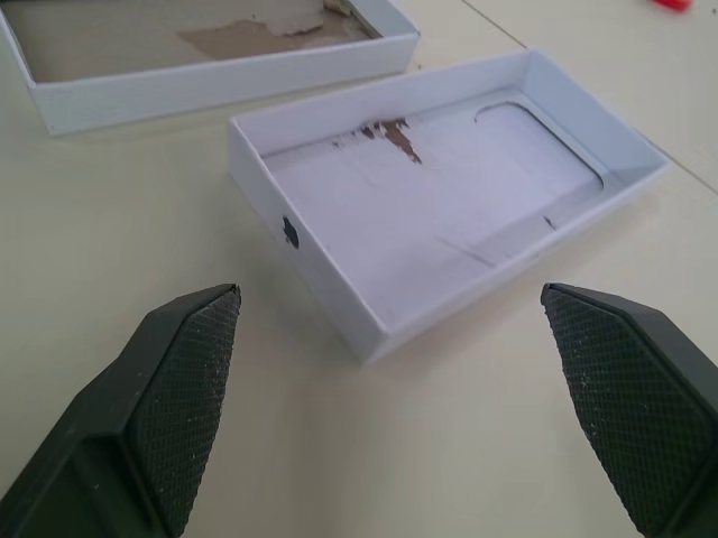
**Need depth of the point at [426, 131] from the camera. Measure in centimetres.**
24.4

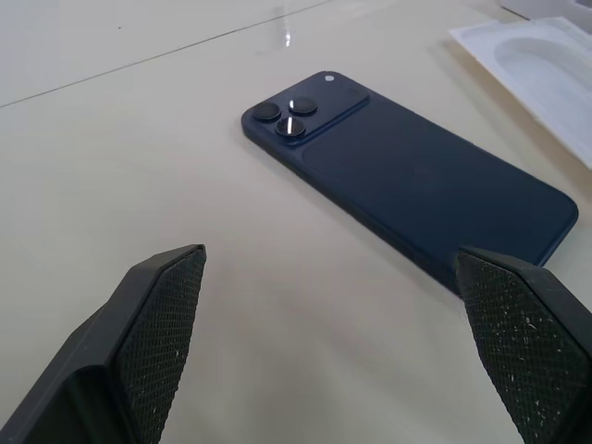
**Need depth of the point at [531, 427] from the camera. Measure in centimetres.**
6.8

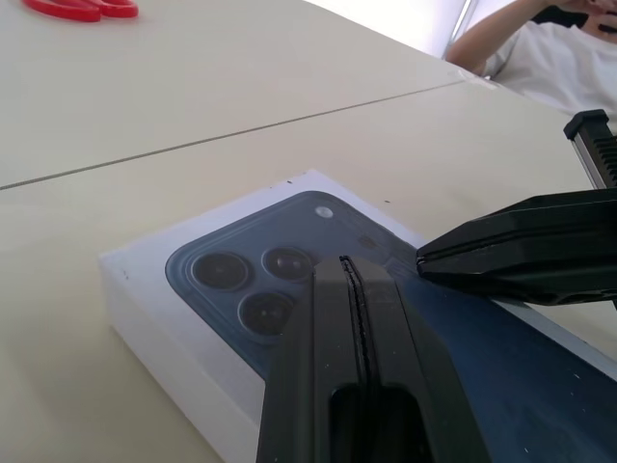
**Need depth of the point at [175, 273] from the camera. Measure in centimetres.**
11.0

